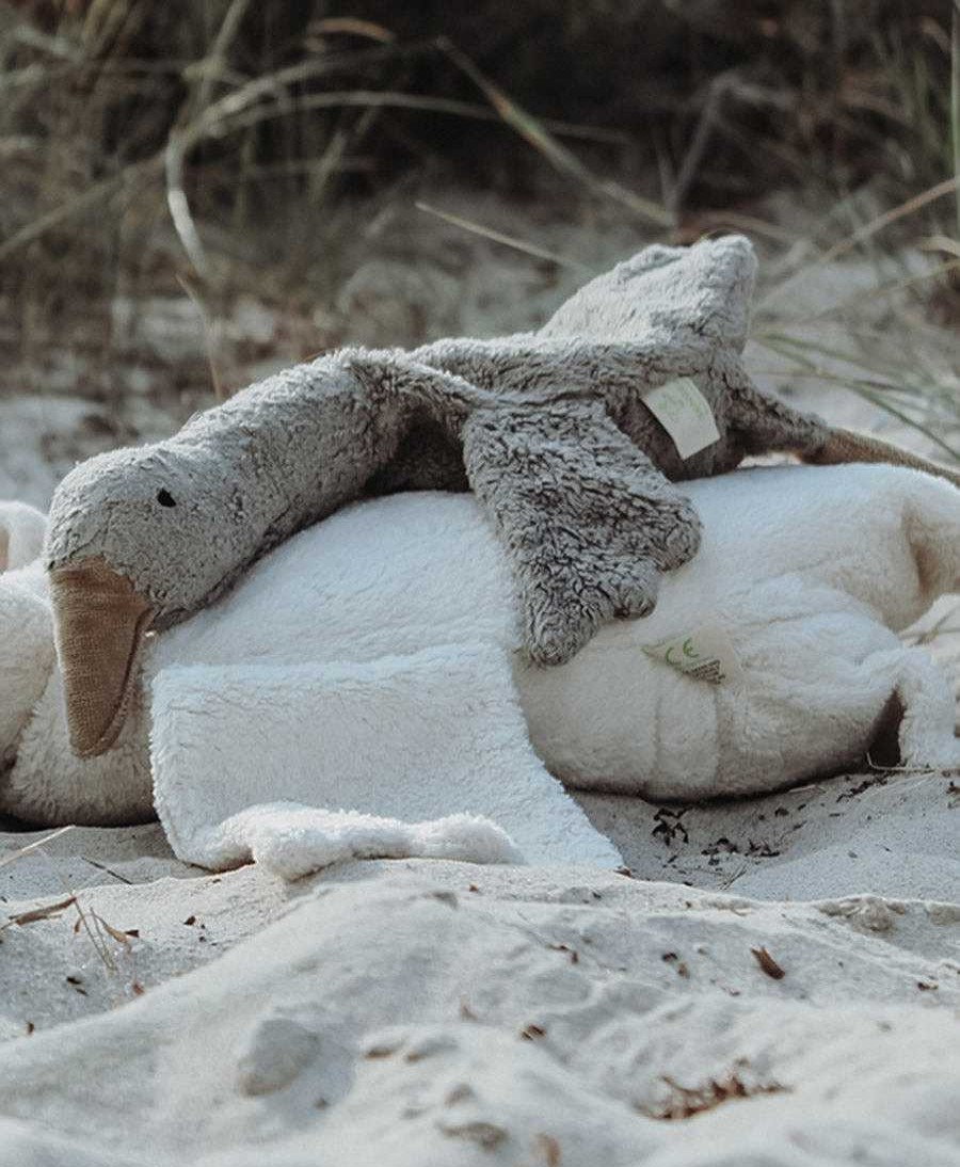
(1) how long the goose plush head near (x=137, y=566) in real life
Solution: 12.8 cm.
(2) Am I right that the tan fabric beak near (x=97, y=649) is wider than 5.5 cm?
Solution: Nope.
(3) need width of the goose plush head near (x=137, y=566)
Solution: 6.9 cm.
